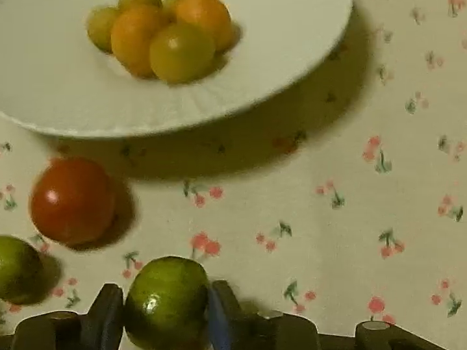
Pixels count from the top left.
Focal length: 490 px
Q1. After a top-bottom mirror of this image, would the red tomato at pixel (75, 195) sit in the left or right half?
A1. Left.

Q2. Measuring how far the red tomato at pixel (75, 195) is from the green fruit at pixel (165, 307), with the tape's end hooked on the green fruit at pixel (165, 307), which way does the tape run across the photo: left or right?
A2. Left.

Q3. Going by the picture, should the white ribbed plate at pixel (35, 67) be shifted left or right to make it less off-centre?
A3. Right.

